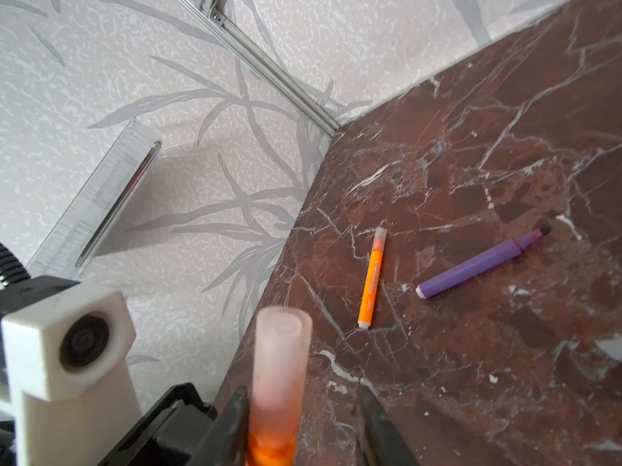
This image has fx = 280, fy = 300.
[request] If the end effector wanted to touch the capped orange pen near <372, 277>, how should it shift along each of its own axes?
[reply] right: 0.100 m, down: 0.119 m, forward: 0.243 m
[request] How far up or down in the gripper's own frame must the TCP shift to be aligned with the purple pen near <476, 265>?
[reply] down: 0.051 m
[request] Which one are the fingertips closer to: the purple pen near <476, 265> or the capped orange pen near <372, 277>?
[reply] purple pen
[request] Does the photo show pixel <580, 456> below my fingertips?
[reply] yes
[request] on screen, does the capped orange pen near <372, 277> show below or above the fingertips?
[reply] above
